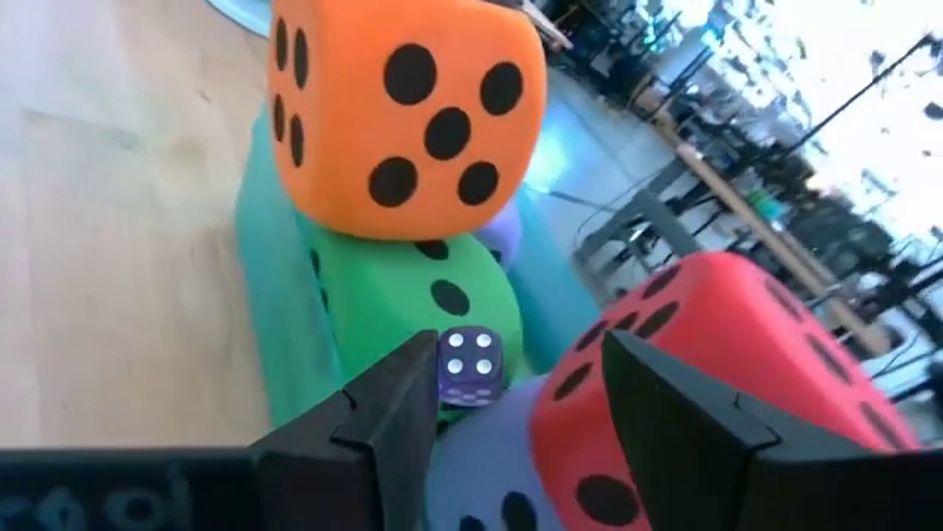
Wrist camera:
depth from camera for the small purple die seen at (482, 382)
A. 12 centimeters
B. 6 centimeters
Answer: A
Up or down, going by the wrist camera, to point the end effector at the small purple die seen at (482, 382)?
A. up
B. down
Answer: B
